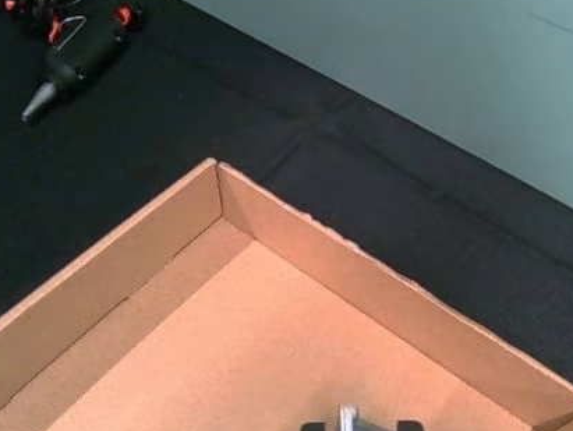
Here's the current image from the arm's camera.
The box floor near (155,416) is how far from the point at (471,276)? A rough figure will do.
Roughly 17 cm
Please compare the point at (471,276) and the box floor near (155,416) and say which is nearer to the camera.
The box floor near (155,416)
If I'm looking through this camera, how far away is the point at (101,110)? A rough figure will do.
Roughly 35 cm
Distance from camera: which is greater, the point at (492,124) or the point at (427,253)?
The point at (492,124)
